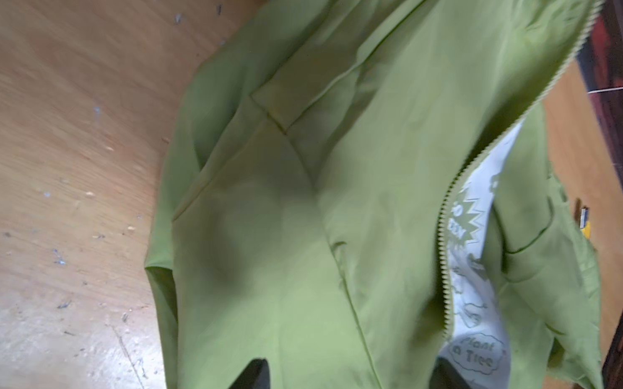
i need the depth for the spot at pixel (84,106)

~155mm

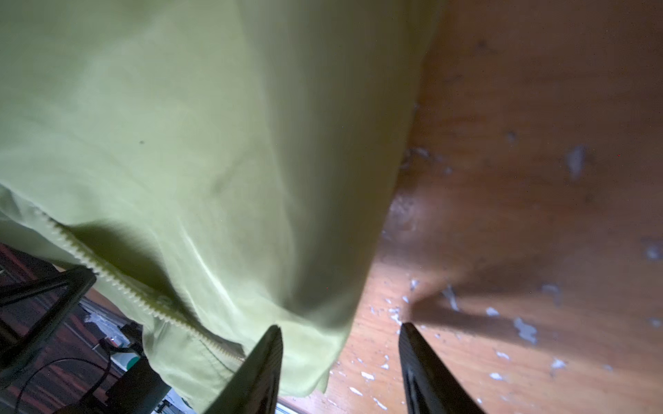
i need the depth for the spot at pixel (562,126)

~50mm

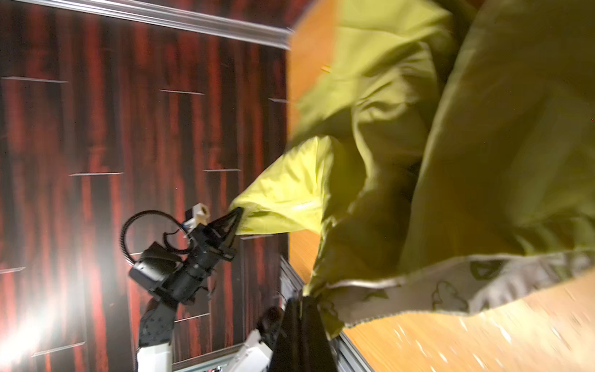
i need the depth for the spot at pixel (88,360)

~736mm

